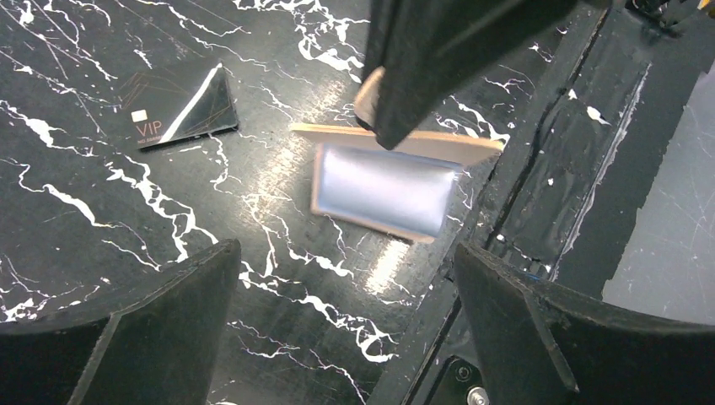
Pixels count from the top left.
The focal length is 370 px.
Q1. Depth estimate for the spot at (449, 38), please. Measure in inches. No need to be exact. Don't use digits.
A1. Four inches

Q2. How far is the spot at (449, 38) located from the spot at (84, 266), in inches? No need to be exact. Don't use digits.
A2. Twelve inches

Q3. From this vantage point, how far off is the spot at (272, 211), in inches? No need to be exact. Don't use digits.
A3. Twelve inches

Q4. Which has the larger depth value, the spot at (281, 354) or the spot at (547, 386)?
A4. The spot at (281, 354)

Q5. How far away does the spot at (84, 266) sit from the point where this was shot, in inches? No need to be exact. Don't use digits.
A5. Eleven inches

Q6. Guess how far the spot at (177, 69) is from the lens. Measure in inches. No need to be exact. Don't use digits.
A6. Twelve inches

